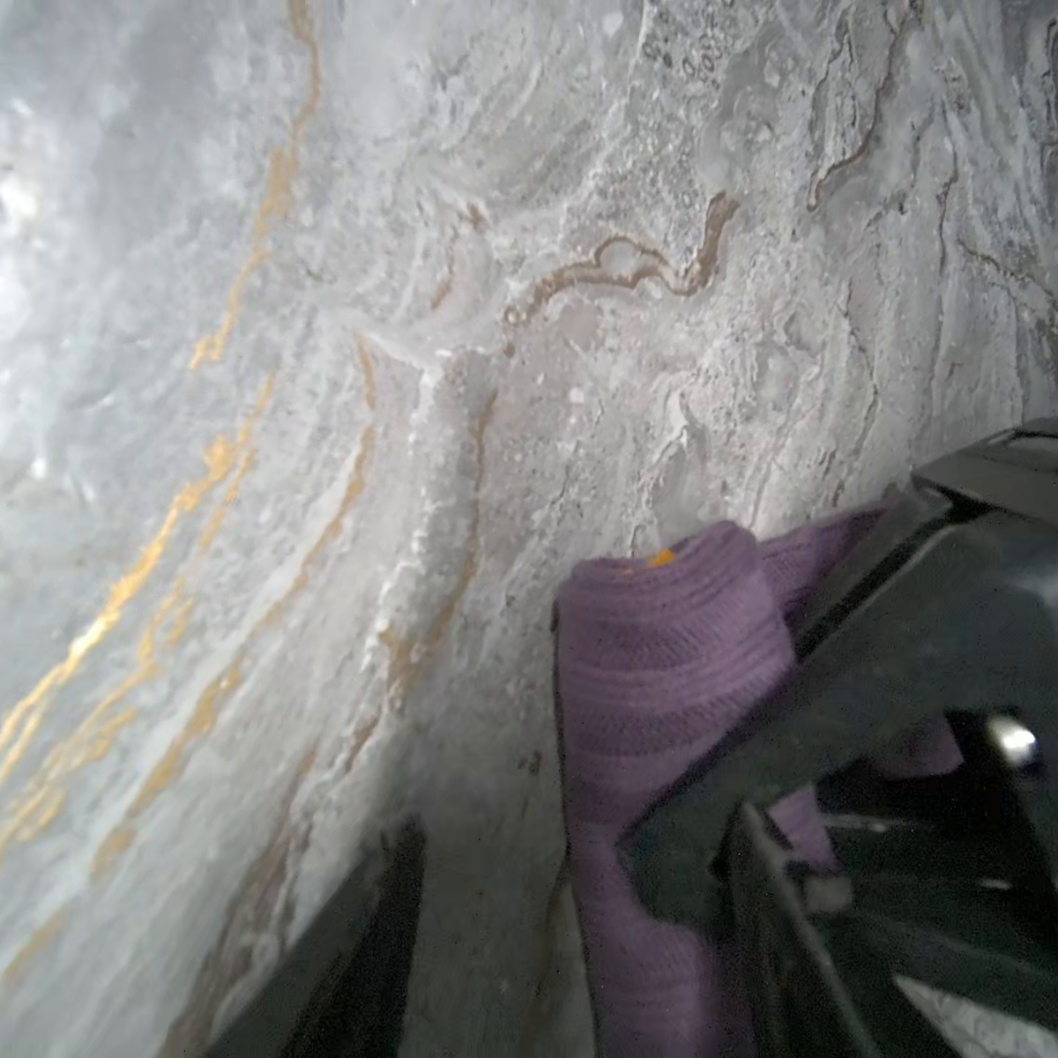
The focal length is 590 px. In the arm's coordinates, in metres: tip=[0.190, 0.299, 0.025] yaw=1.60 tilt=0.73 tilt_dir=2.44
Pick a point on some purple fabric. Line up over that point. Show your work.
Purple fabric: pixel (673, 637)
Where the gripper would land: (515, 806)
Offset right in the image ≈ 0.013 m
Offset up in the image ≈ 0.033 m
Image right, in the arm's axes = (cos(yaw), sin(yaw)) = (cos(1.60), sin(1.60)) = (-0.029, 1.000)
Image up, in the arm's axes = (-sin(yaw), cos(yaw)) = (-1.000, -0.029)
Move = offset right × image right + offset up × image up = 0.013 × (-0.029, 1.000) + 0.033 × (-1.000, -0.029) = (-0.033, 0.012) m
Target = tip + move = (0.190, 0.299) + (-0.033, 0.012) = (0.157, 0.311) m
Length of the move = √((-0.033)² + 0.012²) = 0.035 m
Lined up before the move (within 0.02 m)? 0.035 ≥ 0.02, so no
